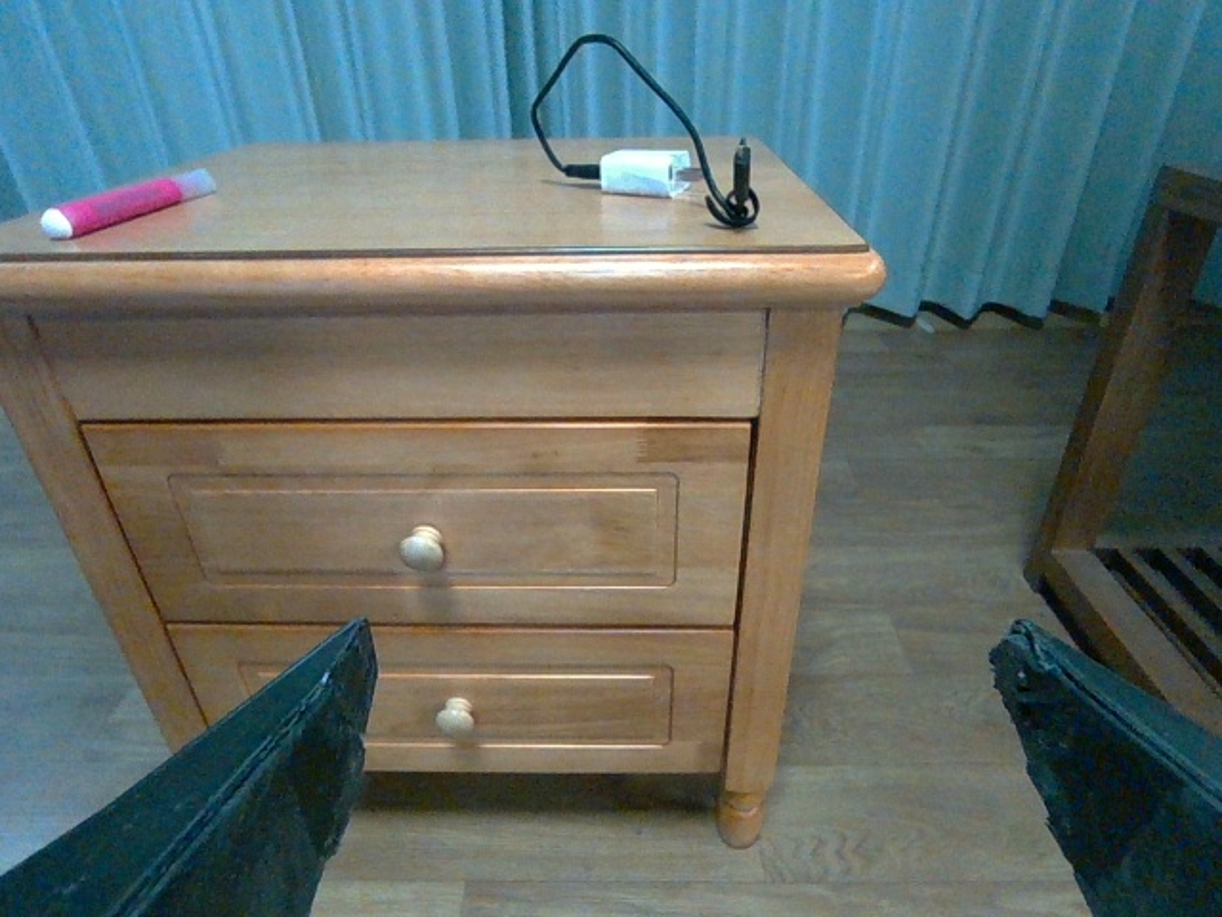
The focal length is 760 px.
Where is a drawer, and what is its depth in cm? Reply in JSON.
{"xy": [566, 524], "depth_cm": 44.1}
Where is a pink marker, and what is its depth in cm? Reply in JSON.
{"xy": [79, 218], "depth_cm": 38.6}
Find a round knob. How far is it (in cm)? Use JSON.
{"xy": [422, 549], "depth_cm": 42.8}
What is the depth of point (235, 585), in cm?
47.0
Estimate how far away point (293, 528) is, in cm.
44.6
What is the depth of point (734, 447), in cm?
41.1
